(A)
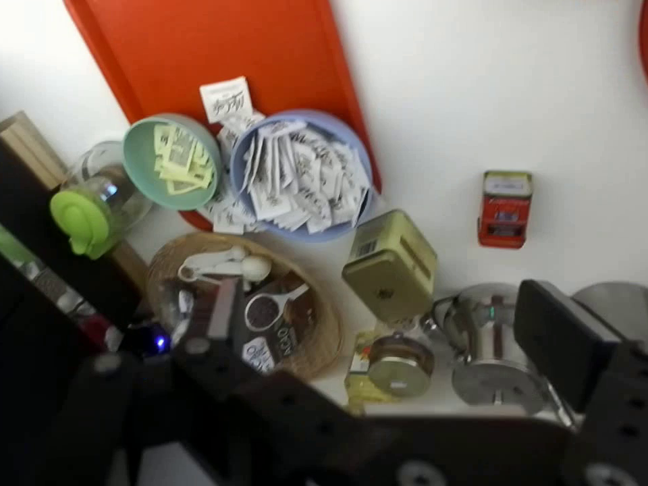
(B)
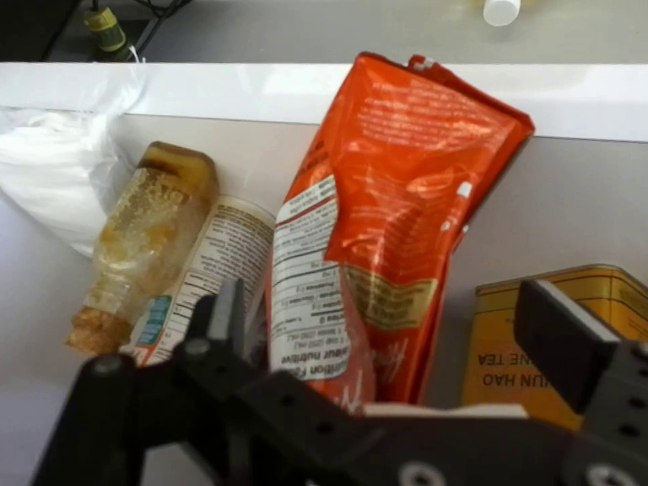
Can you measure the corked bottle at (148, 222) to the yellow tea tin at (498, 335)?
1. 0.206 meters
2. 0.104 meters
1.
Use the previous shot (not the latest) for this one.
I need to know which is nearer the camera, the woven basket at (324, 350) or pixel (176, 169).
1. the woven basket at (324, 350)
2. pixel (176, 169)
2.
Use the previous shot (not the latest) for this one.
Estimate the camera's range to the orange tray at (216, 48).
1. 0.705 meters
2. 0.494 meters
2.
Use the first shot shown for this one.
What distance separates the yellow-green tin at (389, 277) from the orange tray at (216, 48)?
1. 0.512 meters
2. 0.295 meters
2.
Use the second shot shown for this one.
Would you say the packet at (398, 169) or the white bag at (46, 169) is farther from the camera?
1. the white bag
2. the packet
1.
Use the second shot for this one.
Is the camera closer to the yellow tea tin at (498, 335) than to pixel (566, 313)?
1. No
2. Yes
1.
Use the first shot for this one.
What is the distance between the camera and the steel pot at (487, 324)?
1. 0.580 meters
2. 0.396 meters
1.
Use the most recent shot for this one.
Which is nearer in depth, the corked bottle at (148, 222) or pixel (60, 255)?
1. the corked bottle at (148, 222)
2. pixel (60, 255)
1.
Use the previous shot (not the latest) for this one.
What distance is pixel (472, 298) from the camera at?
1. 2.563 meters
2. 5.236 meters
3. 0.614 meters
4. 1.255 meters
3.
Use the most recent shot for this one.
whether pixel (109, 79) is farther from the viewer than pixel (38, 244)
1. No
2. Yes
1.
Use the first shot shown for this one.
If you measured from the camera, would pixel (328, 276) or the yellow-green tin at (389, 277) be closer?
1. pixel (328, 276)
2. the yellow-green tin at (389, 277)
2.
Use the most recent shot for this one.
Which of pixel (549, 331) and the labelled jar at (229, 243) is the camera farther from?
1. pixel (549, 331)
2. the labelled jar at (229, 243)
2.
